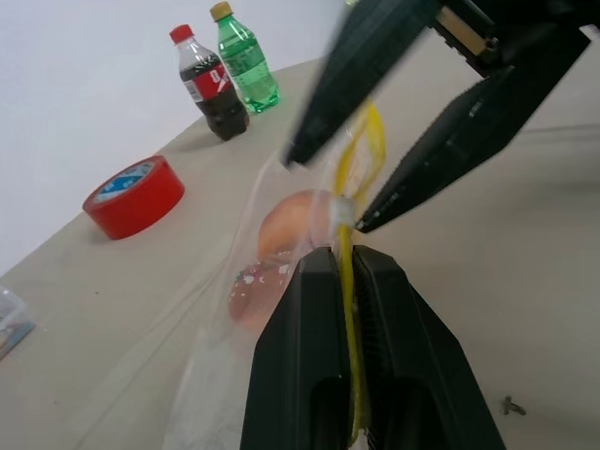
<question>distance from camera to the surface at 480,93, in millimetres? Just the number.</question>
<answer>102</answer>
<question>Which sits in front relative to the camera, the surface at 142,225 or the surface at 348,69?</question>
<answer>surface at 348,69</answer>
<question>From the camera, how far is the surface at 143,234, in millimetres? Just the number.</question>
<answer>434</answer>
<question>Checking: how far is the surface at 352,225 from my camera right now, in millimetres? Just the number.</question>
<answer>105</answer>
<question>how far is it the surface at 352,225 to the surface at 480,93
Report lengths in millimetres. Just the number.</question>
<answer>49</answer>
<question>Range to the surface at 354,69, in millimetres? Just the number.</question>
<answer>84</answer>
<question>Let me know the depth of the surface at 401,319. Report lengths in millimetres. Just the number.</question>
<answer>67</answer>
